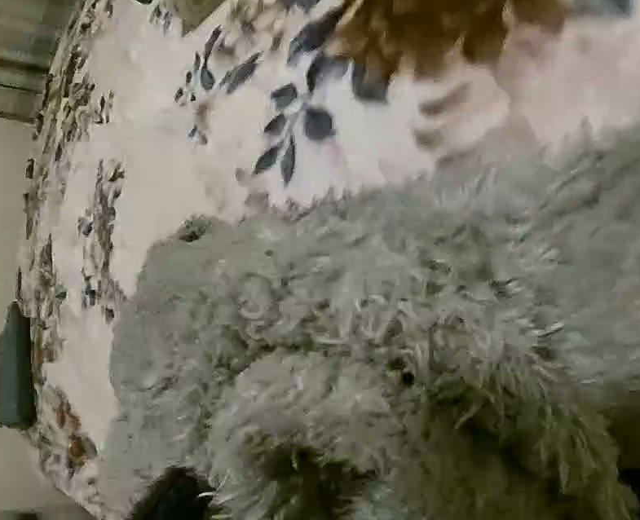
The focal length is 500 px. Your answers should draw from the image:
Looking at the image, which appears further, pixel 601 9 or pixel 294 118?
pixel 294 118

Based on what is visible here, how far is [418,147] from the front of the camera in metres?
0.163

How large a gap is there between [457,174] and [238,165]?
0.425 ft

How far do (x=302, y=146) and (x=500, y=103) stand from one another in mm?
92

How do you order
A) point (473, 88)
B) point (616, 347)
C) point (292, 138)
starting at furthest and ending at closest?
1. point (292, 138)
2. point (473, 88)
3. point (616, 347)

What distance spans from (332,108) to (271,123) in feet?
0.136

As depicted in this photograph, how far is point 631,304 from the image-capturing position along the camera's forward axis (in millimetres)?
105

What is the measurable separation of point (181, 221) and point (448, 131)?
18.5 cm

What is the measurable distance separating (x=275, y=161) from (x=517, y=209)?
0.402 feet

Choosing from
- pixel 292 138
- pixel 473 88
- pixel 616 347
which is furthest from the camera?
pixel 292 138

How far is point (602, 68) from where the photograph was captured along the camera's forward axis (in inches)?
4.51

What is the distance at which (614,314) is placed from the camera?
10.8 centimetres

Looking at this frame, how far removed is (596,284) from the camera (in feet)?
0.368

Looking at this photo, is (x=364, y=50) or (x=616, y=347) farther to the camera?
(x=364, y=50)

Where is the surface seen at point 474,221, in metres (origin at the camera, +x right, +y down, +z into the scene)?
(0.043, -0.012, 0.138)

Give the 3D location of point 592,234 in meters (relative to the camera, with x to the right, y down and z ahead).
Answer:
(0.068, -0.008, 0.114)

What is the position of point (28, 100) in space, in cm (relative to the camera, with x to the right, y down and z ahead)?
(-106.1, -59.5, 152.2)

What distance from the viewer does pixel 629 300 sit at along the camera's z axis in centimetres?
10.5

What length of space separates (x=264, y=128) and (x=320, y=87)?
39 millimetres

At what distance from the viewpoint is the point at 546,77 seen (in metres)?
0.128

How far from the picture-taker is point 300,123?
0.212m

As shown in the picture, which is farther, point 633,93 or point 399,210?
point 399,210

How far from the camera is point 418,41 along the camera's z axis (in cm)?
16.6
